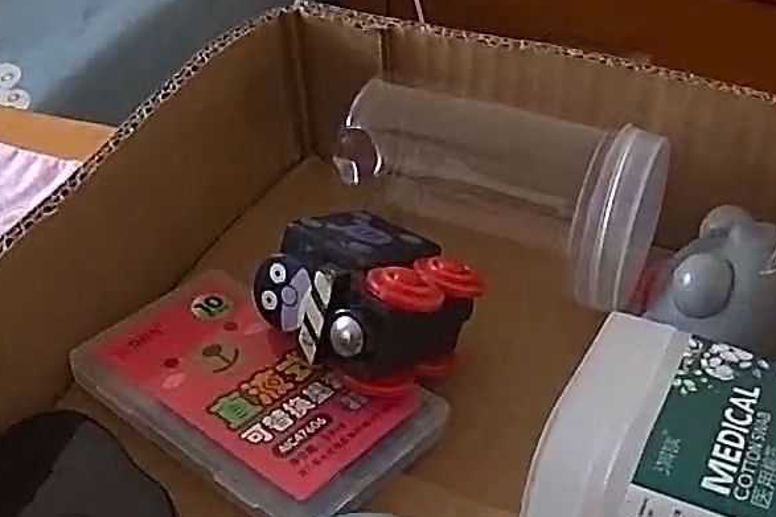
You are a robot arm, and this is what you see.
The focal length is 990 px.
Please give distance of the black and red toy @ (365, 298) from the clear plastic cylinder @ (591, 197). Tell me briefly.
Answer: I'd say 7.2 cm.
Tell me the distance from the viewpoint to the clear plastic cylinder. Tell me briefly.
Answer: Roughly 25.9 cm.
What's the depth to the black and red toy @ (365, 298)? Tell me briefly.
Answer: 23.2 cm, roughly.
